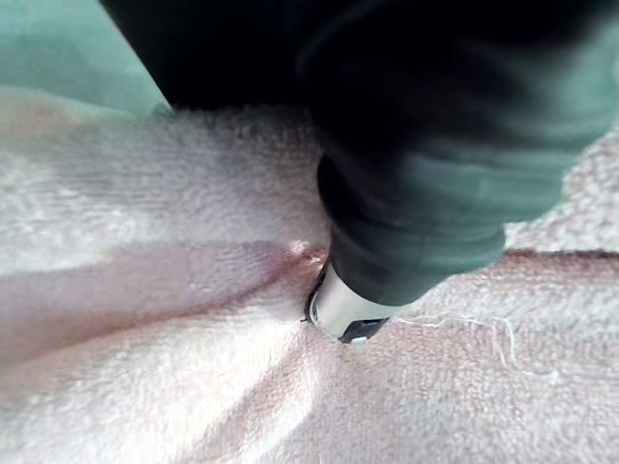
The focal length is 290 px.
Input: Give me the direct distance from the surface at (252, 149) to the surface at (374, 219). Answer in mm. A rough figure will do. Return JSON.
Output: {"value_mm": 59}
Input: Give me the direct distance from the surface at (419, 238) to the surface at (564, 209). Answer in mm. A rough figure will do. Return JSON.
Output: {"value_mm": 63}
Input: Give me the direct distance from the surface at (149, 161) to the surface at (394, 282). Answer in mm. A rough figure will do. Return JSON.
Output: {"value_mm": 99}
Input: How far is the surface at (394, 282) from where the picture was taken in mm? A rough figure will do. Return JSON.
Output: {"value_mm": 84}
